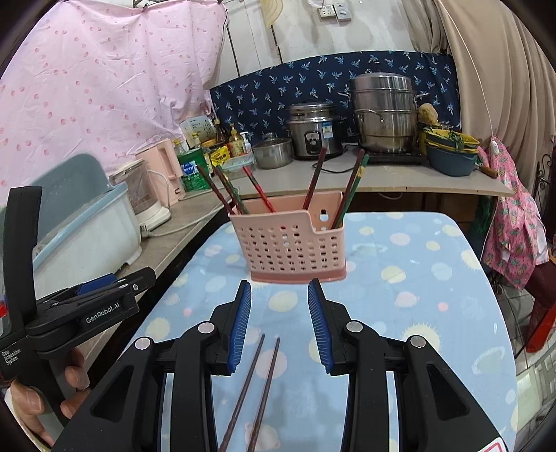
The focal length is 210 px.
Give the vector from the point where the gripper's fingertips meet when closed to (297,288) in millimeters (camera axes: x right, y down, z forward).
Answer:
(32, 61, 248)

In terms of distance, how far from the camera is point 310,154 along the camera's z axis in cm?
89.4

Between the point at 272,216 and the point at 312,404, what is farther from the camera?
the point at 272,216

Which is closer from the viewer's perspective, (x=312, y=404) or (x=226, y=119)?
(x=312, y=404)

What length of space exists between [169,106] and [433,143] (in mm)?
1191

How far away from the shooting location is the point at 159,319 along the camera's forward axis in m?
0.365

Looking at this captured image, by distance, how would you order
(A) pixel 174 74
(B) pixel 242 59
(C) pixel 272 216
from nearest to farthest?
(C) pixel 272 216 < (A) pixel 174 74 < (B) pixel 242 59

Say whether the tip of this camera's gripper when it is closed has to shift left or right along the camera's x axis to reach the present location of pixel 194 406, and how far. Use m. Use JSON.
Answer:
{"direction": "left", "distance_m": 0.025}

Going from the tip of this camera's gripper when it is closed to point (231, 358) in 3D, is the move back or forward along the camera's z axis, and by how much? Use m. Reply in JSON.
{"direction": "back", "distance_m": 0.062}

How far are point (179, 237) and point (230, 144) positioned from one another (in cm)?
73.6

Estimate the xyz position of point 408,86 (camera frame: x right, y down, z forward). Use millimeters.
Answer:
(477, -543, 549)

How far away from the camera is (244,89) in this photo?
1034 millimetres

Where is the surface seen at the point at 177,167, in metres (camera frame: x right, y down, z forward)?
(-0.364, -0.237, 0.679)

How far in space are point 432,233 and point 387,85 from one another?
1.790ft

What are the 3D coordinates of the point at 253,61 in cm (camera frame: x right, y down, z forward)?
(-16.1, -105.0, 99.6)

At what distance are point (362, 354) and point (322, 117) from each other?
935 millimetres

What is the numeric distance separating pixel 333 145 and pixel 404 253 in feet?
2.170

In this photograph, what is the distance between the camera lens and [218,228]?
69.4cm

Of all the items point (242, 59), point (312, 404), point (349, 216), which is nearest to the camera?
point (312, 404)

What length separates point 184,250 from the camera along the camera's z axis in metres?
0.531

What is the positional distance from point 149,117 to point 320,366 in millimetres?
1042

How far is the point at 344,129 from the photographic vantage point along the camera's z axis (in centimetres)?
106.2

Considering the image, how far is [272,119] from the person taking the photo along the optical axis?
1133mm

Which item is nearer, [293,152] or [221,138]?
[293,152]

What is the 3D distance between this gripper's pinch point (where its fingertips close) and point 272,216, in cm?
20.4

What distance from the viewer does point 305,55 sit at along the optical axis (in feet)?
2.995

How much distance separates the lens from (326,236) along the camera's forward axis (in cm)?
32.8
